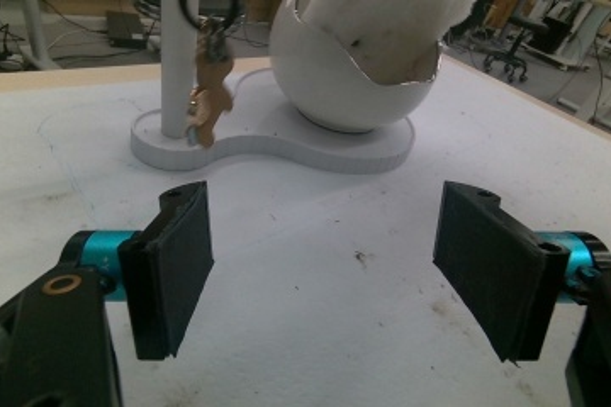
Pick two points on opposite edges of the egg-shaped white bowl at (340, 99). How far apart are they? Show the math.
Physical span ≈ 12.0 cm
Edge pixels: (270, 51), (422, 98)
Apparent span = √((422 - 270)² + (98 - 51)²) = 159 px
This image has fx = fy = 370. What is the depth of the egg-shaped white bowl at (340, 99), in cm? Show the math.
Distance from the camera = focal length · physical span / apparent span = 370 · 12.0 / 159 = 27.9 cm
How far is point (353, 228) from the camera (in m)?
0.239
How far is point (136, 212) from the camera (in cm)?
20.7
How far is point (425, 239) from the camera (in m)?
0.246
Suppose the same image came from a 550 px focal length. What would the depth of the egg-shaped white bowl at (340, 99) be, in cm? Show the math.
Distance from the camera = focal length · physical span / apparent span = 550 · 12.0 / 159 = 41.5 cm
